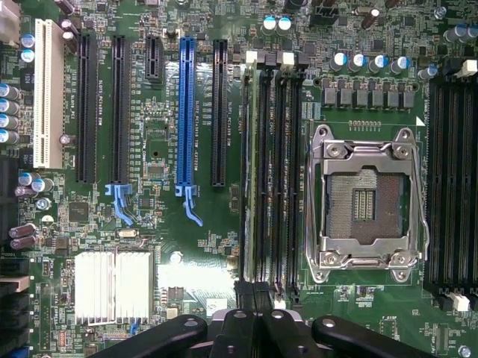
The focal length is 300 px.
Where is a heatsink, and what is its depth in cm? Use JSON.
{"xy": [113, 283], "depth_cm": 17.8}
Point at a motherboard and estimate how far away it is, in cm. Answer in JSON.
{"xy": [198, 148], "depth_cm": 18.8}
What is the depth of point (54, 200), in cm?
18.3
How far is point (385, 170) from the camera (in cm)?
18.6
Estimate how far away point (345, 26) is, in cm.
19.2
